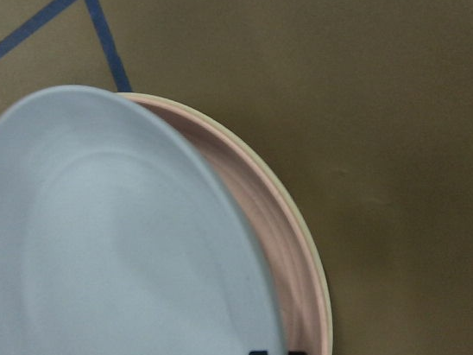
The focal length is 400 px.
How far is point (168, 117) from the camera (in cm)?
19.9
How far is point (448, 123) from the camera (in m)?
0.179
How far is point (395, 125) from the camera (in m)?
0.187
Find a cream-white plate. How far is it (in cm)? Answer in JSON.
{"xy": [315, 264], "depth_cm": 18.7}
